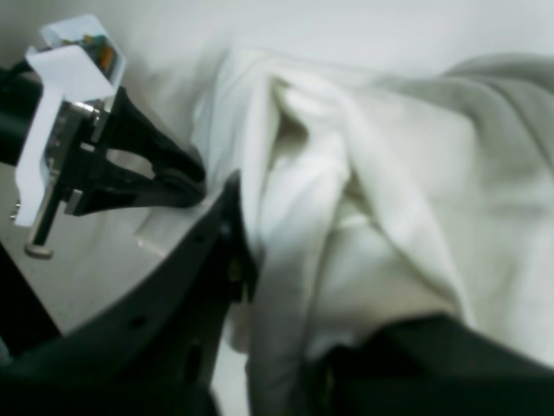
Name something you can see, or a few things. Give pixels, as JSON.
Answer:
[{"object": "T-shirt", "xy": [423, 190]}]

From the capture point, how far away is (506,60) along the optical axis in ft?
0.79

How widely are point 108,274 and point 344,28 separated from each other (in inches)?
12.13

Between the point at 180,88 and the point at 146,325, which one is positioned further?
the point at 180,88

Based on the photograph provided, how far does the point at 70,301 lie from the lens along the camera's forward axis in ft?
0.93

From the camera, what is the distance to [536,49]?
0.790ft

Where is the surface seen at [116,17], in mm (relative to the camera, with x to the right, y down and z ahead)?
(-189, -223, 368)

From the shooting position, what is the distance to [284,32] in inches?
11.92

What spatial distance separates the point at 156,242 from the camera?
0.909 ft

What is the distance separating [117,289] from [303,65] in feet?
0.85

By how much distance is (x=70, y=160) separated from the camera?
0.601 ft

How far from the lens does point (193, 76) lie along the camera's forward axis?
316 mm

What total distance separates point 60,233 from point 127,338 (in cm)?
31.4

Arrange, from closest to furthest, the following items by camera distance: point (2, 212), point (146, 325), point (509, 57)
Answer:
point (146, 325)
point (509, 57)
point (2, 212)

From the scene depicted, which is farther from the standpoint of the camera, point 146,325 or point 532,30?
point 532,30

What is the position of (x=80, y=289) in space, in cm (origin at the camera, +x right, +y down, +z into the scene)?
(-17.8, 7.4, 28.5)

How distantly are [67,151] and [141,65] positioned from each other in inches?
7.87

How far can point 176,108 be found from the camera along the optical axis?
31.1 cm
